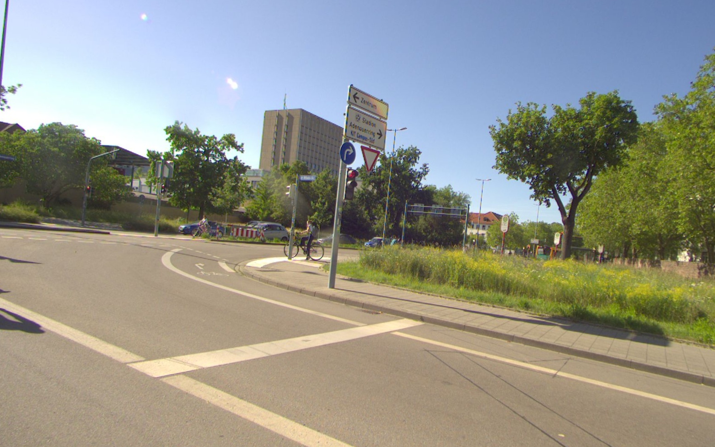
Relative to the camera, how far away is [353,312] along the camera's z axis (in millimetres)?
9778

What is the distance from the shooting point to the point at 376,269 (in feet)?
52.7

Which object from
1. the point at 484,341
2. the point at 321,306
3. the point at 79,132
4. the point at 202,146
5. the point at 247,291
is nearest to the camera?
the point at 484,341

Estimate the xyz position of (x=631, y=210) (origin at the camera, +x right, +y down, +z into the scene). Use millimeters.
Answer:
(24840, -1192, 39574)

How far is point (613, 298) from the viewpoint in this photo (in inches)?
453

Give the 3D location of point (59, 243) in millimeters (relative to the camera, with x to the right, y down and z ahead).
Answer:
(-10157, 697, 15986)

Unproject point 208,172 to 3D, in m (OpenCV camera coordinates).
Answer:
(-16.69, -5.47, 52.09)

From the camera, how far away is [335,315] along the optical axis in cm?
903

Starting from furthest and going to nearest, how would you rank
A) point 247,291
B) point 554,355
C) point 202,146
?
point 202,146, point 247,291, point 554,355

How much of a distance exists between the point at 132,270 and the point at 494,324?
9.26m

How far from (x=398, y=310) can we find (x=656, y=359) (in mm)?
4990

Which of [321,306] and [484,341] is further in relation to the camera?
[321,306]

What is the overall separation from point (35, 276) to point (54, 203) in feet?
162

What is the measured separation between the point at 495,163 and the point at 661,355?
19.3 meters

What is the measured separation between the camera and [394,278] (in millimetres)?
14288

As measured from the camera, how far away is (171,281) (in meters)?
11.1

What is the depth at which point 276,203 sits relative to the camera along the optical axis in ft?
235

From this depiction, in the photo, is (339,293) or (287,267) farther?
(287,267)

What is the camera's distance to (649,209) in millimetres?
38792

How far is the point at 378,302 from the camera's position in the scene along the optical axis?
1071cm

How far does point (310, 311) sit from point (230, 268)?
22.9 feet

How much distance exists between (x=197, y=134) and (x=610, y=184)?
45.7m

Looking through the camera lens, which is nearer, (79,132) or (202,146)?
(79,132)
